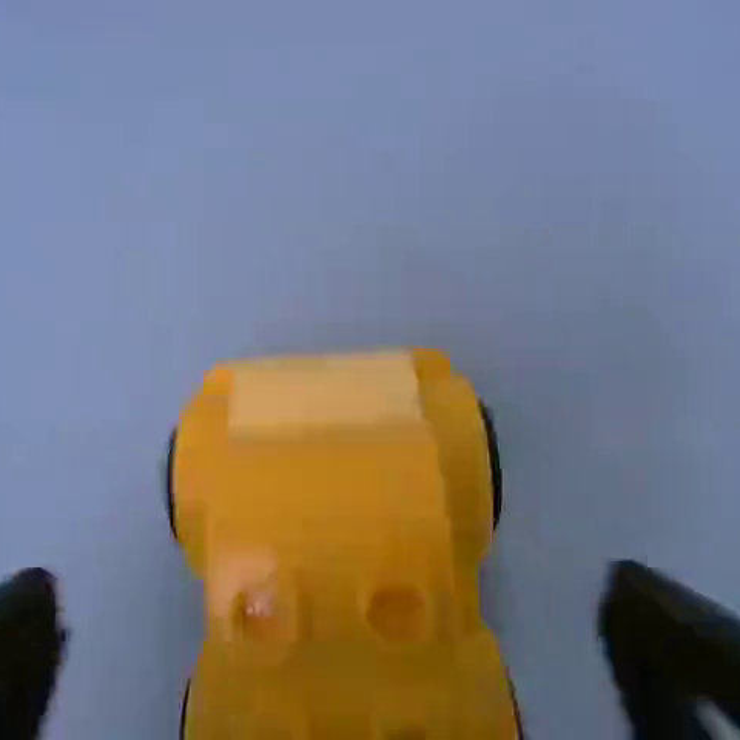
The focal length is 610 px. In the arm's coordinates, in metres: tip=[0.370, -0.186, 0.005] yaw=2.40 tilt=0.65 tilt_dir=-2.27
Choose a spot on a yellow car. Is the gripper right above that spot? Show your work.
Yellow car: at (332, 495)
Where the gripper would land: (333, 598)
Offset right in the image ≈ 0.001 m
Offset up in the image ≈ 0.016 m
Image right, in the arm's axes = (cos(yaw), sin(yaw)) = (cos(2.40), sin(2.40)) = (-0.737, 0.675)
Image up, in the arm's axes = (-sin(yaw), cos(yaw)) = (-0.675, -0.737)
Move = offset right × image right + offset up × image up = 0.001 × (-0.737, 0.675) + 0.016 × (-0.675, -0.737) = (-0.012, -0.011) m
New position = tip + move = (0.370, -0.186) + (-0.012, -0.011) = (0.358, -0.197) m
Length of the move = √((-0.012)² + (-0.011)²) = 0.016 m
Lined up (within 0.02 m)? 0.016 < 0.02, so yes
